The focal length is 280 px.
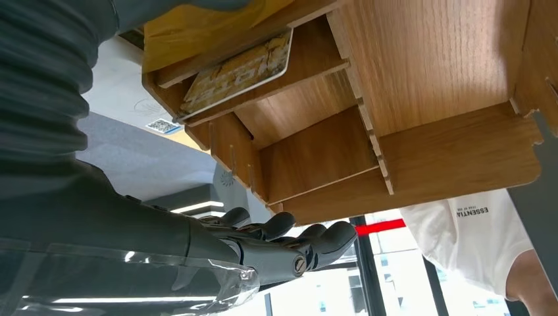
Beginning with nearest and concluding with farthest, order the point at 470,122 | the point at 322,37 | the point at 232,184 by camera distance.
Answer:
1. the point at 322,37
2. the point at 470,122
3. the point at 232,184

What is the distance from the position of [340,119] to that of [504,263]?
719mm

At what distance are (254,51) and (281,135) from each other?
112 millimetres

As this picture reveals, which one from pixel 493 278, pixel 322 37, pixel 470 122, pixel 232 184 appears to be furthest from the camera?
pixel 232 184

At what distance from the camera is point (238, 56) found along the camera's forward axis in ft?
0.422

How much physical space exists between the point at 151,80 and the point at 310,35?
3.31 inches

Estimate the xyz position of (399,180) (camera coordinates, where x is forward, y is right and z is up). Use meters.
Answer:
(0.211, 0.090, -0.014)

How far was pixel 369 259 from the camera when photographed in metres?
2.979

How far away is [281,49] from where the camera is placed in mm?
108

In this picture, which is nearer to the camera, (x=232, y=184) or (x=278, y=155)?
(x=278, y=155)

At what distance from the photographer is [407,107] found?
20.1 cm

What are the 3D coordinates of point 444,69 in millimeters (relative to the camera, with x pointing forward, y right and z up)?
(177, 105, 58)

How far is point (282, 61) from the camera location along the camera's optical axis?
0.099 meters

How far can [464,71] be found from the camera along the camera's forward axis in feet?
0.581

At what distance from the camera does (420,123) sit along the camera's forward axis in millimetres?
211

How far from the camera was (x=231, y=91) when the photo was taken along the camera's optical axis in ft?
0.343

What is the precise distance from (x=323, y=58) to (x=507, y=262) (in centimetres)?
78.9

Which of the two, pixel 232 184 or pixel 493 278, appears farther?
pixel 232 184

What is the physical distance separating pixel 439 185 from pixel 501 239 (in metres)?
0.652

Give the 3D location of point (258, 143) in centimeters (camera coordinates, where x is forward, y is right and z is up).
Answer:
(23.9, -1.6, 1.5)

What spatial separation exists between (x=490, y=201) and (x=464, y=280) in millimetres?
210

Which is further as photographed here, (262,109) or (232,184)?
(232,184)

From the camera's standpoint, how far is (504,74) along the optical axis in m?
0.176
